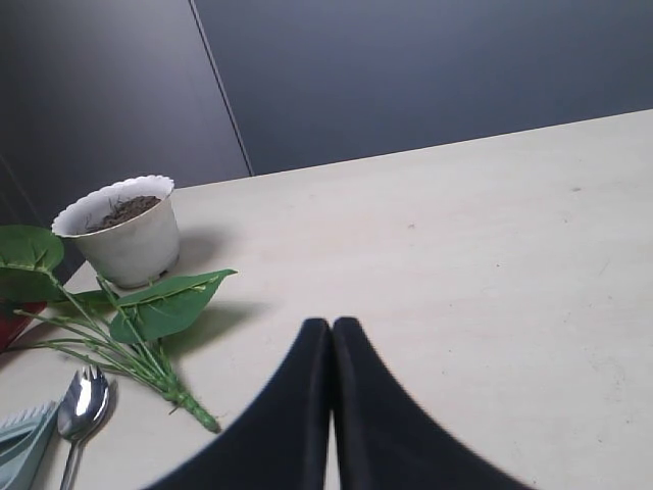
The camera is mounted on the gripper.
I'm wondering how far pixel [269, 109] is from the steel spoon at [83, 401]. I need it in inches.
28.7 inches
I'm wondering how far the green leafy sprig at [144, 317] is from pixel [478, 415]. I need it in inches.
11.4 inches
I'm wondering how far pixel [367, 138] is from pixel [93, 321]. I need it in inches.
26.1 inches
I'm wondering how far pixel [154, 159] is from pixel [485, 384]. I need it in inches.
36.9 inches
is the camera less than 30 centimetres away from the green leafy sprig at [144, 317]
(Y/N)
N
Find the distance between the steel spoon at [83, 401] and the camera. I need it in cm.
40.4 centimetres
